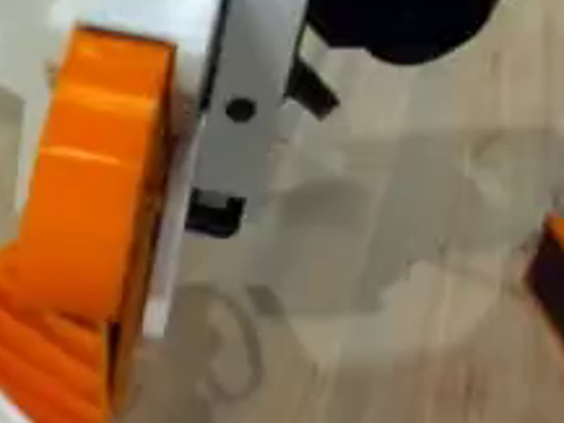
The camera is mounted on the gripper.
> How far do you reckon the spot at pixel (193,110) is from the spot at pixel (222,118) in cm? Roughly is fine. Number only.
4
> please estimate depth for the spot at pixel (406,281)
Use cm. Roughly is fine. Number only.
47
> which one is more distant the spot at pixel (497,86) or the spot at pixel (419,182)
spot at pixel (497,86)
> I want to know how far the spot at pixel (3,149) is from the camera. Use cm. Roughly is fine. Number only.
49
